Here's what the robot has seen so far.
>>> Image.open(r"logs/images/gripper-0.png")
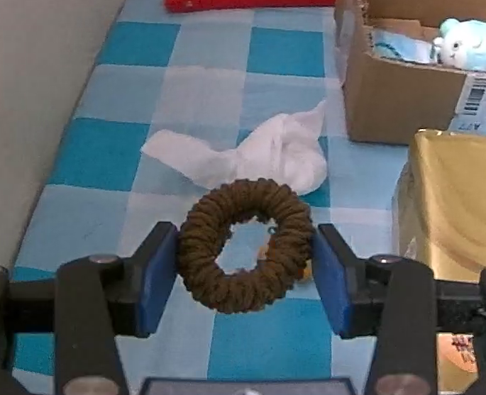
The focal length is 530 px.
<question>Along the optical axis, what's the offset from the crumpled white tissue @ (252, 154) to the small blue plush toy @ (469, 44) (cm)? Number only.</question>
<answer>4.6</answer>
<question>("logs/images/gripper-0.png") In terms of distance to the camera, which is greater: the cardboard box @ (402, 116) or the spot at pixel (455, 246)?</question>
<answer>cardboard box @ (402, 116)</answer>
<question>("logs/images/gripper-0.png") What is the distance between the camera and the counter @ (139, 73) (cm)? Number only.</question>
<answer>35.5</answer>
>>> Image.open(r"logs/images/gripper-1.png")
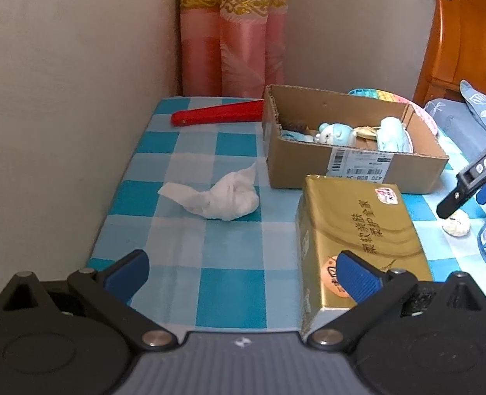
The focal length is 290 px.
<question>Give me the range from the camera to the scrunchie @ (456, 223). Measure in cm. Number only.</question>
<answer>28.2</answer>
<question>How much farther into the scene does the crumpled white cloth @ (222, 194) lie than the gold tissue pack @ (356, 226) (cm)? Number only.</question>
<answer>6.6</answer>
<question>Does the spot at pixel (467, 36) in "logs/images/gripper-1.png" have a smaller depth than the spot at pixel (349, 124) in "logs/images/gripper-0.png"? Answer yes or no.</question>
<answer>no</answer>
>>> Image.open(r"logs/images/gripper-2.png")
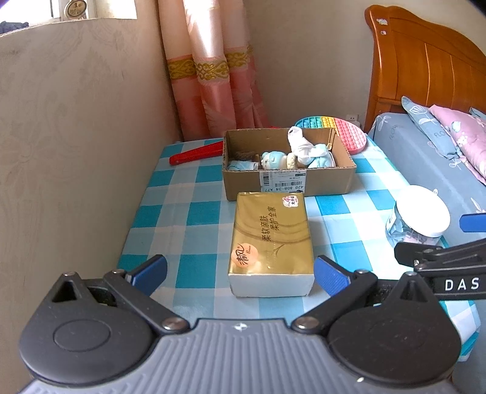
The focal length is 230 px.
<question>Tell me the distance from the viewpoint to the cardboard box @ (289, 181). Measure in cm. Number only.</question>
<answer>35.8</answer>
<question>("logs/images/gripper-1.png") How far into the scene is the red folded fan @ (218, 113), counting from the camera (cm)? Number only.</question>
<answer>42.8</answer>
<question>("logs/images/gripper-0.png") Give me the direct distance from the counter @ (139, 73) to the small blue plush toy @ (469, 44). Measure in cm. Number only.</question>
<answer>22.6</answer>
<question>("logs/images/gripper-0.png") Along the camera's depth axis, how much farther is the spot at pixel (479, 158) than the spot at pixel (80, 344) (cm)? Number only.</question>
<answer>15.1</answer>
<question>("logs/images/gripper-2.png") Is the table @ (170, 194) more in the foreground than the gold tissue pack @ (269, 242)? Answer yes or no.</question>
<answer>no</answer>
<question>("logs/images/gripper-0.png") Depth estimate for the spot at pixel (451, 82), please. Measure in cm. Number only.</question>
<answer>26.6</answer>
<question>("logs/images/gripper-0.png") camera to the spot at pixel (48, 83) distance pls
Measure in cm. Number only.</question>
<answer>29.0</answer>
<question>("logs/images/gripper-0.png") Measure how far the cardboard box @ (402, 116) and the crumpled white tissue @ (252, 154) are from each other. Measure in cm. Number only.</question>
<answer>9.3</answer>
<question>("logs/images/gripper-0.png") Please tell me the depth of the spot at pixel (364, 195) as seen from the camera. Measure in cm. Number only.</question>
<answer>29.1</answer>
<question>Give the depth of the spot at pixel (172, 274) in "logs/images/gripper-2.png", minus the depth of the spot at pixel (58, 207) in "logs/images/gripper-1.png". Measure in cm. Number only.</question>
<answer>10.5</answer>
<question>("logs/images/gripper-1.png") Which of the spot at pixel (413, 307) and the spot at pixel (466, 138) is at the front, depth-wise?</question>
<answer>spot at pixel (413, 307)</answer>
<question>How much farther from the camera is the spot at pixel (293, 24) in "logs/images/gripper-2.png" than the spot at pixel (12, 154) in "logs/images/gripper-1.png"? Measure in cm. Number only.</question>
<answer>69.2</answer>
